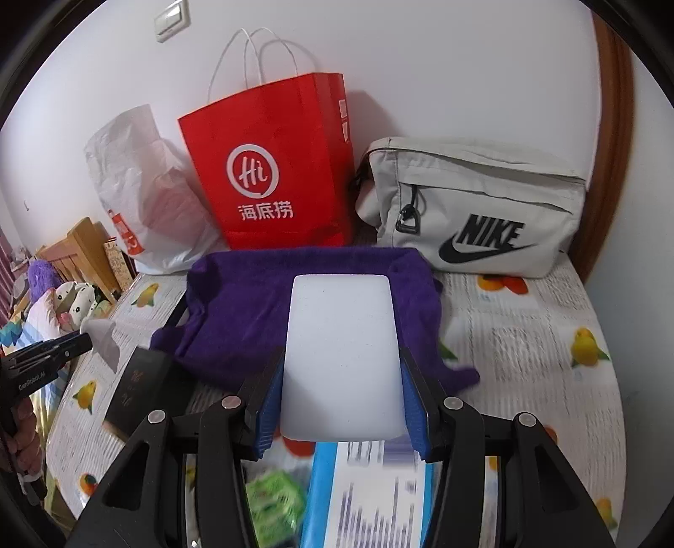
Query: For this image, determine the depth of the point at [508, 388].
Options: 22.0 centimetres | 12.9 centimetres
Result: 22.0 centimetres
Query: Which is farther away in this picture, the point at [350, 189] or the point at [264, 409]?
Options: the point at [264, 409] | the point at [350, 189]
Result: the point at [350, 189]
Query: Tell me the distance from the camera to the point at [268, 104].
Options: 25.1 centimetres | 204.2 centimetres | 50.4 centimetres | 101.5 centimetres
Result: 25.1 centimetres
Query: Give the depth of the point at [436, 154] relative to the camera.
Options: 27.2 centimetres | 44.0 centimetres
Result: 27.2 centimetres
